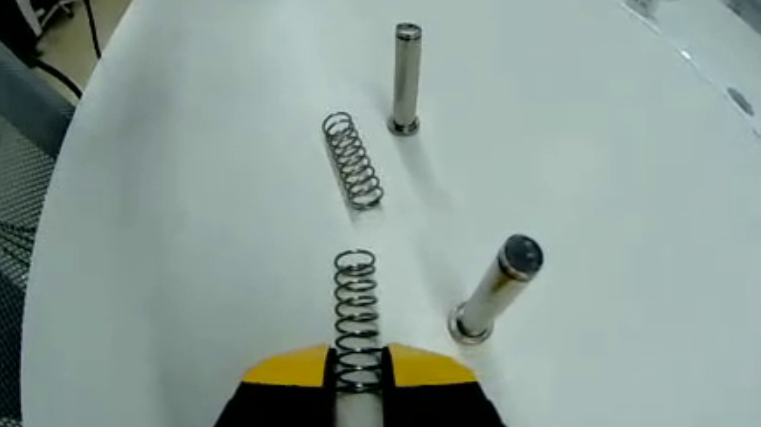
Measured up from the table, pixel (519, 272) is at 2.3 inches.
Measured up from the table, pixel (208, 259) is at 0.0 inches.
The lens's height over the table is 5.3 inches.
